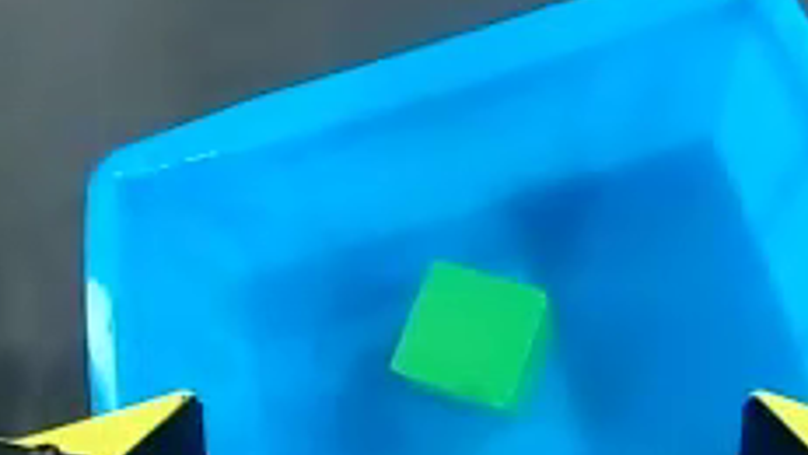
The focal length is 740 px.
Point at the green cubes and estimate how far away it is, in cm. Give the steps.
Location: (470, 334)
Opposite edges: (454, 397), (495, 274)
Apparent span = sqrt((495 - 454)**2 + (397 - 274)**2) = 130 px
Actual span ~ 3.0 cm
Depth = focal length * actual span / apparent span = 740 * 3.0 / 130 = 17.1 cm
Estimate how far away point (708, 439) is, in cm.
17.6
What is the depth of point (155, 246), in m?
0.168
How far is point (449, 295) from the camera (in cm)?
17.2
